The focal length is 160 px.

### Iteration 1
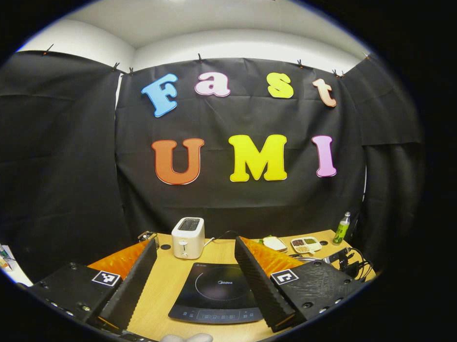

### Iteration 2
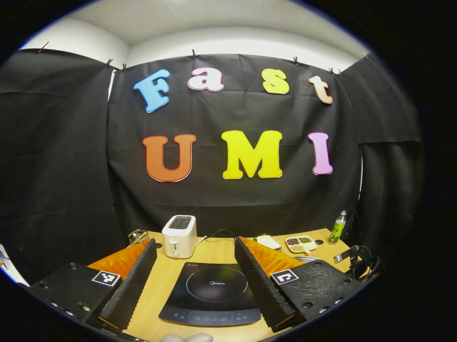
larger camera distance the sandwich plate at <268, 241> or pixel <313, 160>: pixel <313, 160>
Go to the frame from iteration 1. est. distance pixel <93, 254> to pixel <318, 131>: 64.3 inches
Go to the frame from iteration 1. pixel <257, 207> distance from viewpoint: 33.9 inches
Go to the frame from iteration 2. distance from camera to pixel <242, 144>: 33.9 inches
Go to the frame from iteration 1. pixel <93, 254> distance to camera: 19.8 inches
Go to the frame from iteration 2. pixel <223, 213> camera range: 32.9 inches
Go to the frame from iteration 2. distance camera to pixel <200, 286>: 14.0 inches
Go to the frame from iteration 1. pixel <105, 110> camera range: 26.6 inches
